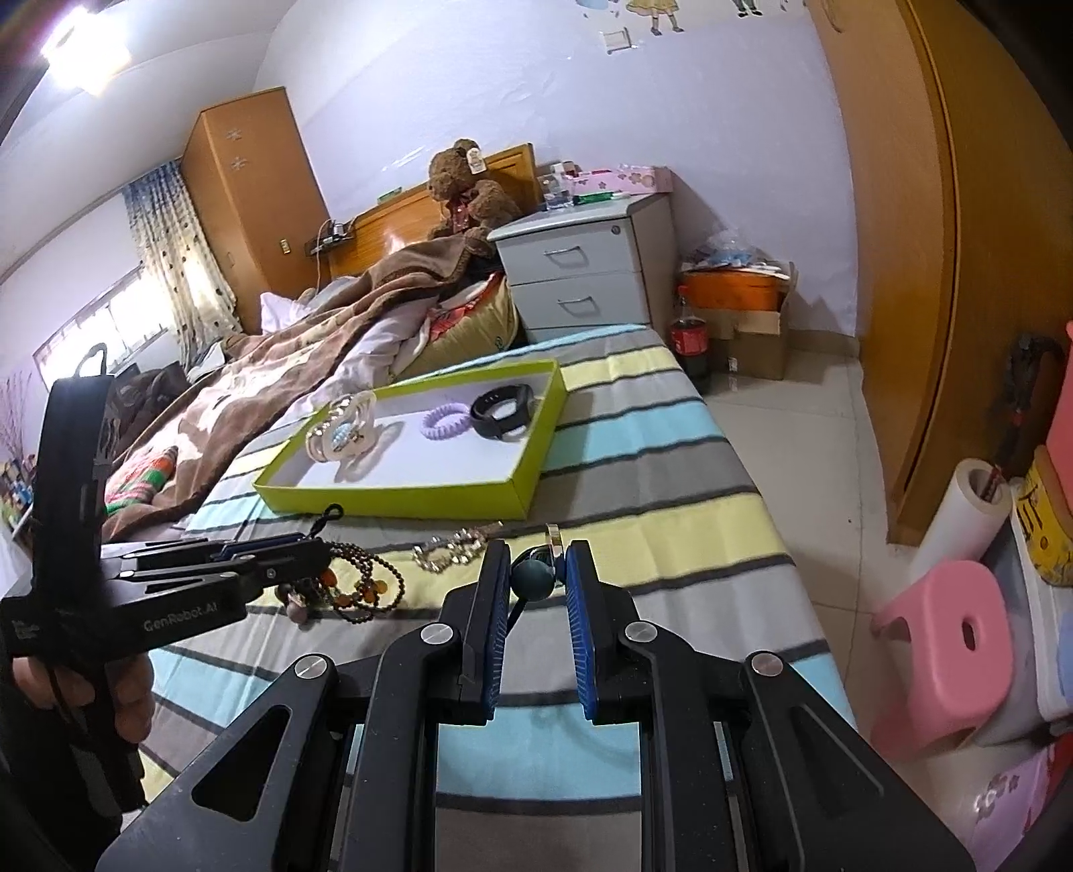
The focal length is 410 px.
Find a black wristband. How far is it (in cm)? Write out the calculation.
Location: (493, 428)
Edge pixels: (473, 425), (533, 395)
Span in the image = √((533 − 473)² + (425 − 395)²) = 67 px
Real span ≈ 5.4 cm
Depth = focal length × real span / span in the image = 410 × 5.4 / 67 = 33.0 cm
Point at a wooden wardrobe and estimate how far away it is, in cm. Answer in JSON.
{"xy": [247, 171], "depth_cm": 146.1}
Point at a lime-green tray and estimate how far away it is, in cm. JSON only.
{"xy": [482, 498], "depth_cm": 24.6}
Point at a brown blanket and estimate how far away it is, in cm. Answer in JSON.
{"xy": [236, 404], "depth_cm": 81.3}
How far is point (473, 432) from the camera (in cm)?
34.7
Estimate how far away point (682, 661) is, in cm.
6.5
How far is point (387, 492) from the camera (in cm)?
26.4
